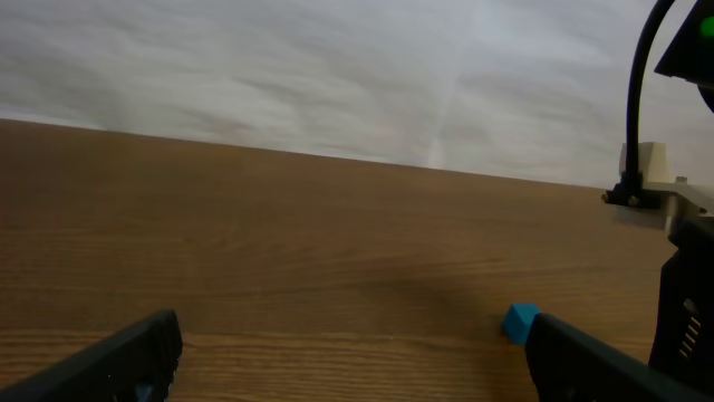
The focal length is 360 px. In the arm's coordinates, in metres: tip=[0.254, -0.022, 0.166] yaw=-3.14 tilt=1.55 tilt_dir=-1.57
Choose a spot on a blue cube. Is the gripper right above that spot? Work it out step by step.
Blue cube: at (521, 313)
Where the gripper would land: below the image
Gap right in the image ≈ 0.181 m
Gap up in the image ≈ 0.197 m
Image right, in the arm's axes = (cos(yaw), sin(yaw)) = (cos(-3.14), sin(-3.14)) = (-1.000, -0.002)
Image up, in the arm's axes = (-sin(yaw), cos(yaw)) = (0.002, -1.000)
Move = gap right × image right + gap up × image up = 0.181 × (-1.000, -0.002) + 0.197 × (0.002, -1.000) = (-0.181, -0.197) m
Target = tip + move = (0.254, -0.022) + (-0.181, -0.197) = (0.073, -0.219) m
Length of the move = √((-0.181)² + (-0.197)²) = 0.268 m
Lined up (within 0.02 m)? 0.268 ≥ 0.02, so no
